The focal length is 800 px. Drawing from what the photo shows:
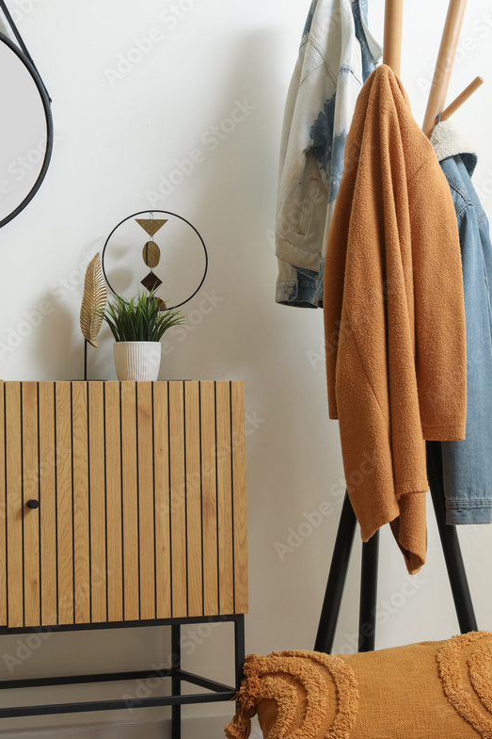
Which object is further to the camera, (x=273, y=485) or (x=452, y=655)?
(x=273, y=485)

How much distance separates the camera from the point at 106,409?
1.59 metres

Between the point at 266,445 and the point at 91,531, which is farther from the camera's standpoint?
the point at 266,445

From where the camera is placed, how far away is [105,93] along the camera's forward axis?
195 cm

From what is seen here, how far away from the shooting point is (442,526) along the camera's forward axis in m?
1.67

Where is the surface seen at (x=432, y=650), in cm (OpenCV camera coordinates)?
(37, 55, 159)

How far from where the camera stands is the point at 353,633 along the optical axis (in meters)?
2.02

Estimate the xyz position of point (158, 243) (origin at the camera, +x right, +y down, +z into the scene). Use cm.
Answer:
(-21, -31, 194)

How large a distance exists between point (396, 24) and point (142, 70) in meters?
0.64

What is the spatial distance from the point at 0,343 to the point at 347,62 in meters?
1.02

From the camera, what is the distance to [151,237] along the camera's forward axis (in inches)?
76.2

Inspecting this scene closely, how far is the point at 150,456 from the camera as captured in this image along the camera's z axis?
5.25 feet

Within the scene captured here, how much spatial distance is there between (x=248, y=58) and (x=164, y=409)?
3.25 feet

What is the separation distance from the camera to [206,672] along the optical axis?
1911 millimetres

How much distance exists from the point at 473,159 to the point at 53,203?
987 mm

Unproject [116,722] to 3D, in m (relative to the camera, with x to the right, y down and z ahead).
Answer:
(-0.29, 0.80, 1.84)

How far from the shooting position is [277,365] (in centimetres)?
202

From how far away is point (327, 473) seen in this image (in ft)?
6.66

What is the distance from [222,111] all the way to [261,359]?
2.10ft

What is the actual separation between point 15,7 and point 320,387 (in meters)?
1.19

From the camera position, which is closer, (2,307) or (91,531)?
(91,531)
